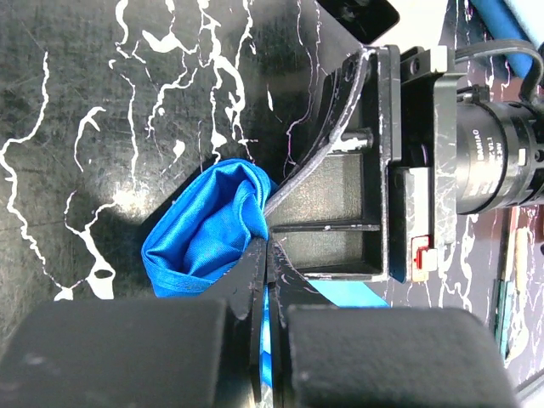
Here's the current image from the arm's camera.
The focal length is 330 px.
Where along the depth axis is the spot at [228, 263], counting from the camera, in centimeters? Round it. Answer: 14 cm
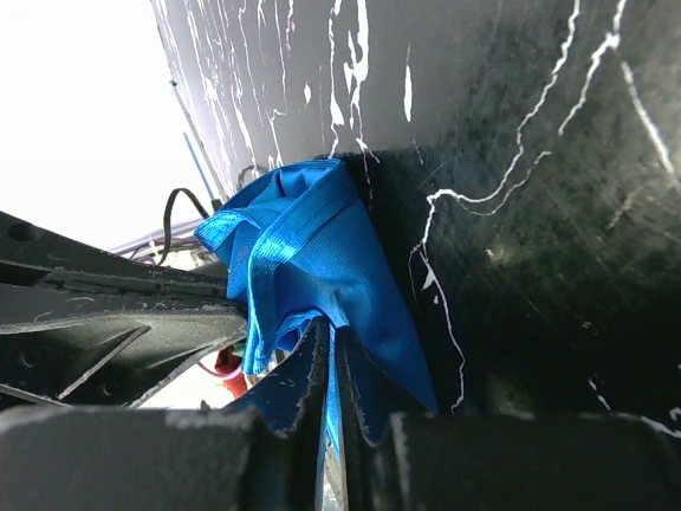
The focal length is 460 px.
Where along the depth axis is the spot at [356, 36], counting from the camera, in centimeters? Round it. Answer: 10 cm
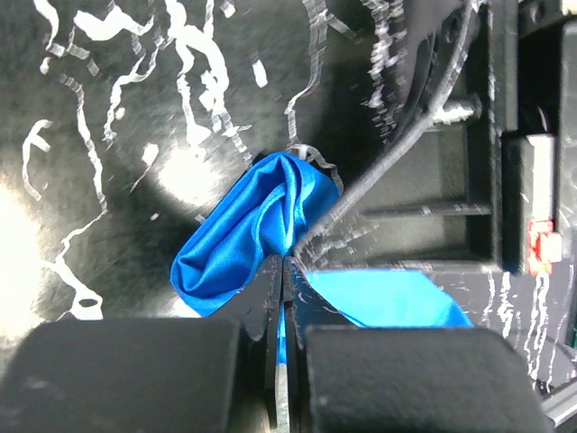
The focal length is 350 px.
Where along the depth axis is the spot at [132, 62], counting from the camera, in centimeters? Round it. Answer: 13 cm
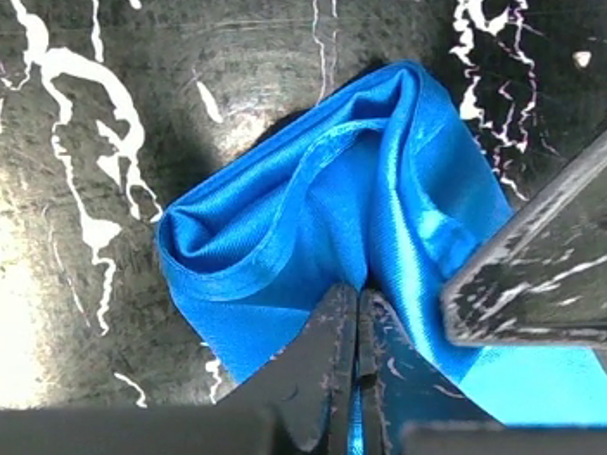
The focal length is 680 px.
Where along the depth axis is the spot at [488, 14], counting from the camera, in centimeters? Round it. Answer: 17 cm
